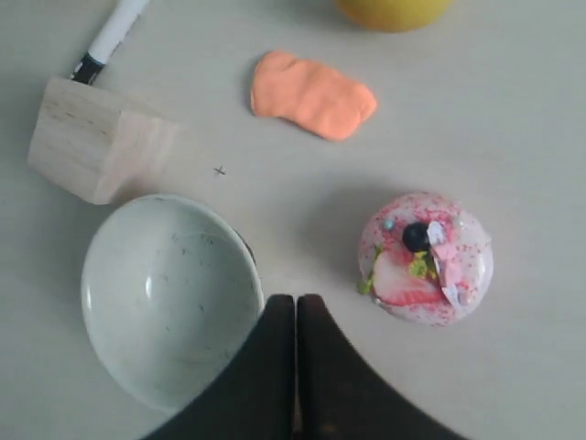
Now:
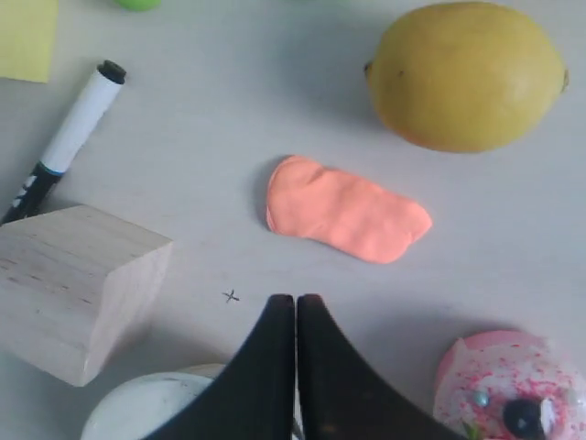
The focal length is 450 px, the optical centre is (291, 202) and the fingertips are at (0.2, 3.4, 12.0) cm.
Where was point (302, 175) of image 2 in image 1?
[279, 64]
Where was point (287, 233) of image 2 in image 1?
[264, 113]
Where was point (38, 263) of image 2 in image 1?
[73, 103]
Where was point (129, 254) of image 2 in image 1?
[141, 112]
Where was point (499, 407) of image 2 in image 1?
[401, 231]
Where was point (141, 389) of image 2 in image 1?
[139, 204]
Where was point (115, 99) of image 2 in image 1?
[148, 4]
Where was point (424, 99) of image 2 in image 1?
out of view
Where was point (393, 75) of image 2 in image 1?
out of view
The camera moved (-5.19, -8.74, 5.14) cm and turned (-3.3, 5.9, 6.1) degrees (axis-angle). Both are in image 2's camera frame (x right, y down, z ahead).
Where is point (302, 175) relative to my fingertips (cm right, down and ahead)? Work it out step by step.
Same point in image 1: (279, 64)
Lens distortion: small
Without the rotation = (279, 64) rotated by (3.3, -5.9, -6.1) degrees = (215, 38)
Shift in y = 38 - 175 = -137 px
Pixels from centre = 38 - 202 = -164 px
Depth = (focal length × move down - pixels from centre × move ahead) / shift = (450 × (-8.74) - (-164) × 5.14) / (-137) = (-3933 - (-842.96)) / (-137) = -3090.04 / (-137) = 22.6 cm
Right of the camera = (x - centre x) × depth / focal length = (302 - 291) × 22.6 / 450 = 0.6 cm
Down from the camera = (y - centre y) × depth / focal length = (175 - 202) × 22.6 / 450 = -1.4 cm
Offset = (right, down, depth) - fingertips = (0.6, -1.4, 22.6) - (0.2, 3.4, 12.0) = (0.4, -4.8, 10.6) cm
If I closed now, would that point be between the fingertips? no
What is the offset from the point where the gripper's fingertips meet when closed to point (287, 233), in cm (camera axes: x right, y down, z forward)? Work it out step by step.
Same point in image 1: (264, 113)
Lens distortion: small
Without the rotation = (264, 113) rotated by (3.3, -5.9, -6.1) degrees = (205, 90)
Shift in y = 90 - 233 = -143 px
Pixels from centre = 90 - 202 = -112 px
Depth = (focal length × move down - pixels from centre × move ahead) / shift = (450 × (-8.74) - (-112) × 5.14) / (-143) = (-3933 - (-575.68)) / (-143) = -3357.32 / (-143) = 23.5 cm
Right of the camera = (x - centre x) × depth / focal length = (287 - 291) × 23.5 / 450 = -0.2 cm
Down from the camera = (y - centre y) × depth / focal length = (233 - 202) × 23.5 / 450 = 1.6 cm
Offset = (right, down, depth) - fingertips = (-0.2, 1.6, 23.5) - (0.2, 3.4, 12.0) = (-0.4, -1.8, 11.5) cm
If I closed now, would that point be between the fingertips? no
